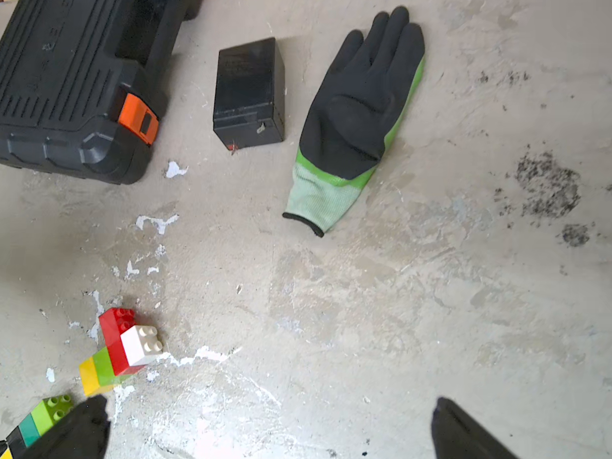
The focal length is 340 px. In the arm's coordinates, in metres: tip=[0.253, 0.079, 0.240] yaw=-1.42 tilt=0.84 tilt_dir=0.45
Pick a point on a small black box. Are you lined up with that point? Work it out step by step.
Small black box: at (249, 87)
Spot straight below the gripper: (343, 372)
Error right in the picture ≈ -0.076 m
Error up in the picture ≈ 0.266 m
Picture right, in the arm's axes = (cos(yaw), sin(yaw)) = (cos(-1.42), sin(-1.42)) = (0.150, -0.989)
Picture up, in the arm's axes = (-sin(yaw), cos(yaw)) = (0.989, 0.150)
Move = error right × picture right + error up × picture up = -0.076 × (0.150, -0.989) + 0.266 × (0.989, 0.150) = (0.252, 0.115) m
Goal = tip + move = (0.253, 0.079) + (0.252, 0.115) = (0.505, 0.194) m
Distance to move = √(0.252² + 0.115²) = 0.277 m
Lined up (within 0.02 m)? 0.277 ≥ 0.02, so no
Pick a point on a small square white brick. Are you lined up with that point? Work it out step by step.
Small square white brick: at (140, 342)
Spot straight below the gripper: (343, 372)
Error right in the picture ≈ -0.198 m
Error up in the picture ≈ 0.022 m
Picture right, in the arm's axes = (cos(yaw), sin(yaw)) = (cos(-1.42), sin(-1.42)) = (0.150, -0.989)
Picture up, in the arm's axes = (-sin(yaw), cos(yaw)) = (0.989, 0.150)
Move = error right × picture right + error up × picture up = -0.198 × (0.150, -0.989) + 0.022 × (0.989, 0.150) = (-0.008, 0.199) m
Goal = tip + move = (0.253, 0.079) + (-0.008, 0.199) = (0.245, 0.278) m
Distance to move = √((-0.008)² + 0.199²) = 0.199 m
Lined up (within 0.02 m)? 0.199 ≥ 0.02, so no
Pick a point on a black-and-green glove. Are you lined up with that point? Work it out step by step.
Black-and-green glove: at (375, 70)
Spot straight below the gripper: (343, 372)
Error right in the picture ≈ 0.054 m
Error up in the picture ≈ 0.275 m
Picture right, in the arm's axes = (cos(yaw), sin(yaw)) = (cos(-1.42), sin(-1.42)) = (0.150, -0.989)
Picture up, in the arm's axes = (-sin(yaw), cos(yaw)) = (0.989, 0.150)
Move = error right × picture right + error up × picture up = 0.054 × (0.150, -0.989) + 0.275 × (0.989, 0.150) = (0.280, -0.012) m
Goal = tip + move = (0.253, 0.079) + (0.280, -0.012) = (0.533, 0.067) m
Distance to move = √(0.280² + (-0.012)²) = 0.280 m
Lined up (within 0.02 m)? 0.280 ≥ 0.02, so no
